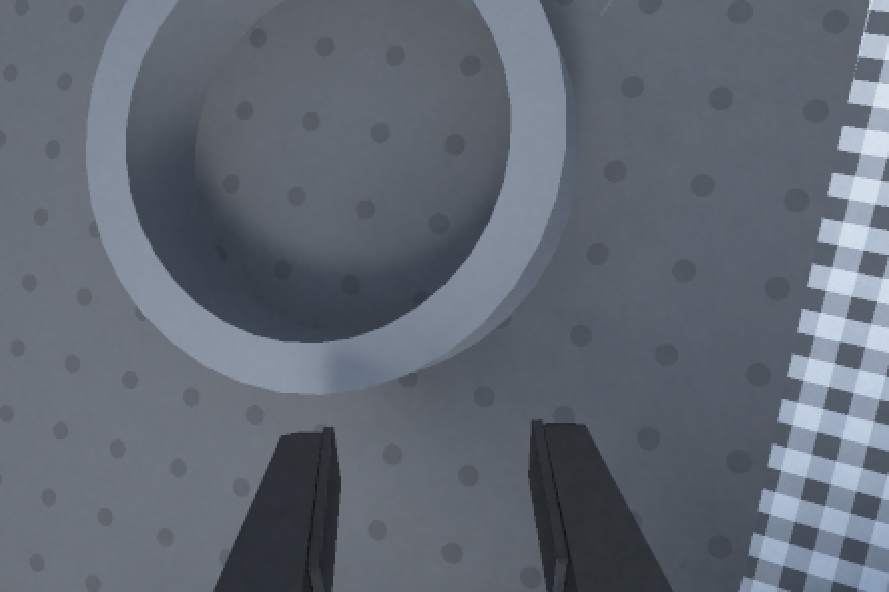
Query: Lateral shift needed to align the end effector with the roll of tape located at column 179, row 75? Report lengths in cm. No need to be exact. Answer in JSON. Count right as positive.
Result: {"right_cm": -5}
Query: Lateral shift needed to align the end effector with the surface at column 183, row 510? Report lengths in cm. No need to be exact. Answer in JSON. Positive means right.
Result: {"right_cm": -5}
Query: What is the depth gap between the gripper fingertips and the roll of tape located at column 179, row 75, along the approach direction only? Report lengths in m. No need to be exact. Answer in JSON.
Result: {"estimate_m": 0.07}
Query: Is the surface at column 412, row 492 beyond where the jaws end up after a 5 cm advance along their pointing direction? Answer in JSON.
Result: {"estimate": false}
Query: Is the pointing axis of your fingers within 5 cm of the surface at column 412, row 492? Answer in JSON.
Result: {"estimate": true}
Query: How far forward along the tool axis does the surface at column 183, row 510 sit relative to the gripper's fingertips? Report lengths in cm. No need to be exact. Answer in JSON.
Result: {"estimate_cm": 3}
